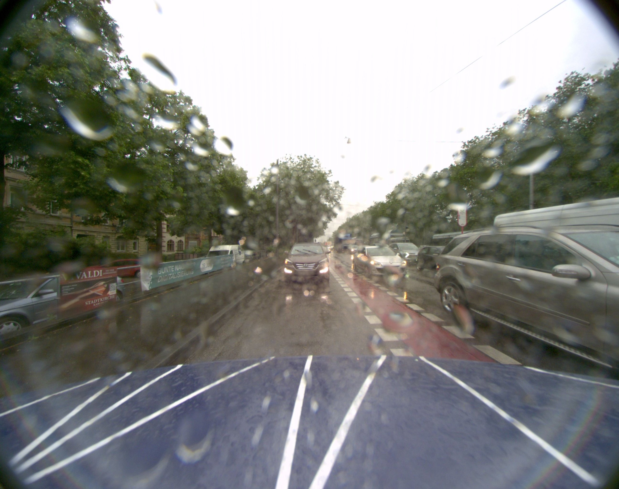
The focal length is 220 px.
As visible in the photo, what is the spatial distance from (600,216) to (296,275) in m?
7.81

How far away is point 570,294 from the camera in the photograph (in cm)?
238

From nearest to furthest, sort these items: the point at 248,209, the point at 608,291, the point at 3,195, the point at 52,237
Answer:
1. the point at 608,291
2. the point at 3,195
3. the point at 52,237
4. the point at 248,209

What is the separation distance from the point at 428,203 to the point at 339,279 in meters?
44.8

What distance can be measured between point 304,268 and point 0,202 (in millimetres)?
13164

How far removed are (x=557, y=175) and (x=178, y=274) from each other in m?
40.5

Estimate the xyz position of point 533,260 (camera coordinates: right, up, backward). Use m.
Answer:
(3.16, -0.19, -3.08)

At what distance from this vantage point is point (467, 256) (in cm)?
420

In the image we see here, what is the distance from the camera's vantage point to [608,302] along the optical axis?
84.7 inches

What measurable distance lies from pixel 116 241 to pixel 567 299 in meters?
40.6

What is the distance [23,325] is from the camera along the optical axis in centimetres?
485

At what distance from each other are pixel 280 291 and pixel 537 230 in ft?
25.4

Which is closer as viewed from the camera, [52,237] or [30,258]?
[30,258]

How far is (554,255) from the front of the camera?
2.58 meters

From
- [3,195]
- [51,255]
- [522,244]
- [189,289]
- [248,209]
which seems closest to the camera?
[522,244]

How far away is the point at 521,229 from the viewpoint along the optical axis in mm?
6249

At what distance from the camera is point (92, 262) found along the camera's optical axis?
19515 mm

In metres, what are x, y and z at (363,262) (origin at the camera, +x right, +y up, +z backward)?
(2.59, -0.77, -10.61)

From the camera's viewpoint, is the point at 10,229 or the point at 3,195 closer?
the point at 10,229

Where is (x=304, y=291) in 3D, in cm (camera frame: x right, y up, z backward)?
(-24, -166, -804)

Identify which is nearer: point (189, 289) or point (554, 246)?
point (554, 246)

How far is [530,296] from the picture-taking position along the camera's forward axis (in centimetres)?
279

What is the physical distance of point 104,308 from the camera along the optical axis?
483 centimetres
